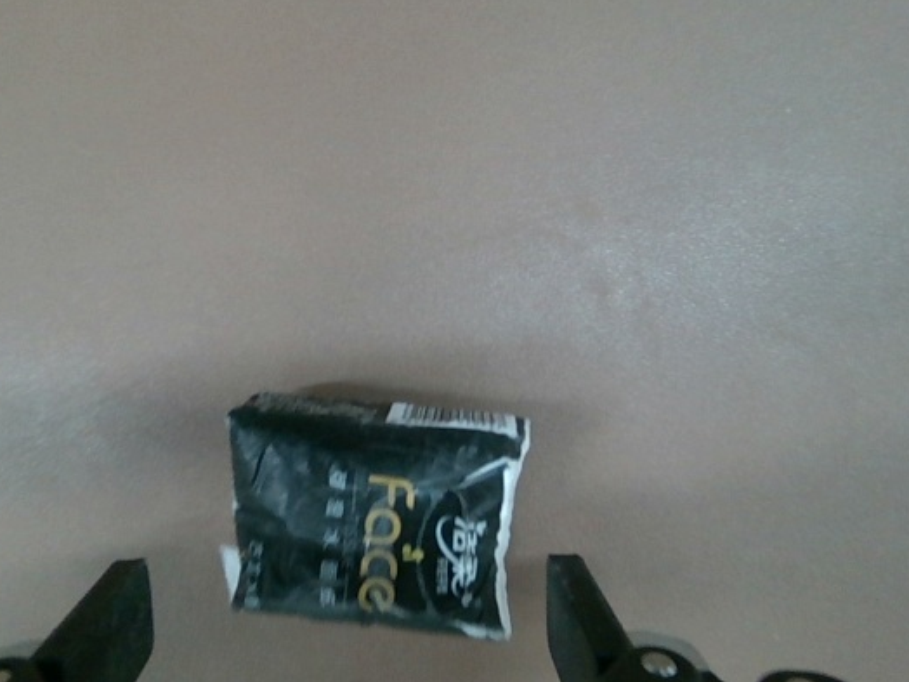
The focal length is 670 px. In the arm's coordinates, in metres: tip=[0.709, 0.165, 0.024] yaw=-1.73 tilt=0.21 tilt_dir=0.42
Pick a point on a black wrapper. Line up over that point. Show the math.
Black wrapper: at (375, 518)
Where the gripper would land: (350, 569)
Gap right in the picture ≈ 0.007 m
Gap up in the picture ≈ 0.014 m
Picture right, in the arm's axes = (cos(yaw), sin(yaw)) = (cos(-1.73), sin(-1.73)) = (-0.159, -0.987)
Picture up, in the arm's axes = (-sin(yaw), cos(yaw)) = (0.987, -0.159)
Move = gap right × picture right + gap up × picture up = 0.007 × (-0.159, -0.987) + 0.014 × (0.987, -0.159) = (0.013, -0.009) m
New position = tip + move = (0.709, 0.165) + (0.013, -0.009) = (0.722, 0.156) m
Length of the move = √(0.013² + (-0.009)²) = 0.016 m
Lined up already (within 0.02 m)? 0.016 < 0.02, so yes
